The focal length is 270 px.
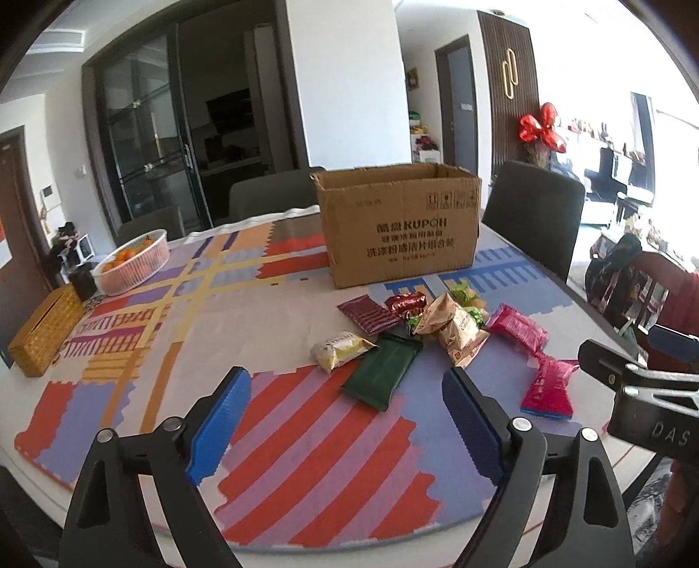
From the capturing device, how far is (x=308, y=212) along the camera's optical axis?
0.759 meters

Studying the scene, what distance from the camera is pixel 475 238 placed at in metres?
0.377

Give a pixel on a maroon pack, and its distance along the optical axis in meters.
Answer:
(367, 314), 0.332 meters

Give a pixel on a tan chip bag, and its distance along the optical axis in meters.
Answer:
(456, 330), 0.256 meters

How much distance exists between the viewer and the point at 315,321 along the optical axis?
1.149 ft

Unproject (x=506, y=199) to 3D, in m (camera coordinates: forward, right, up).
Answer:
(0.778, 0.561, 0.341)

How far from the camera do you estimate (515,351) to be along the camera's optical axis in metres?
0.261

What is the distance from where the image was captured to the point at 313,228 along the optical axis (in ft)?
2.080

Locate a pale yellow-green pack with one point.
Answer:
(340,351)

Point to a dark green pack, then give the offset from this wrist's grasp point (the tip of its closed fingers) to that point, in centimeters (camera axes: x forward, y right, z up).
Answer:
(382, 372), offset (12.8, 3.6, -4.0)

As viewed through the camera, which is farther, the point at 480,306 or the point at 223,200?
the point at 223,200

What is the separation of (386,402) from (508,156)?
2883 millimetres

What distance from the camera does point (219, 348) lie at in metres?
0.324

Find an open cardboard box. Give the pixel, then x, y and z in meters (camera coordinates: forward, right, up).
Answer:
(398, 222), at (0.348, 0.070, 0.100)

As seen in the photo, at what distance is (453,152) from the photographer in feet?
10.290

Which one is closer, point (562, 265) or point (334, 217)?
point (334, 217)

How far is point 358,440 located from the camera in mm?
211

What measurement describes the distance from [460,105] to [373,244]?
3.690 meters

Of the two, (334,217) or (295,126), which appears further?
(295,126)

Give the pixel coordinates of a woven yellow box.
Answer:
(46, 337)

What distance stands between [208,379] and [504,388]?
33.1 centimetres

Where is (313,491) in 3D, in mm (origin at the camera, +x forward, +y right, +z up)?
(174, -26, -156)

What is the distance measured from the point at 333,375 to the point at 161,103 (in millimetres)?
1955
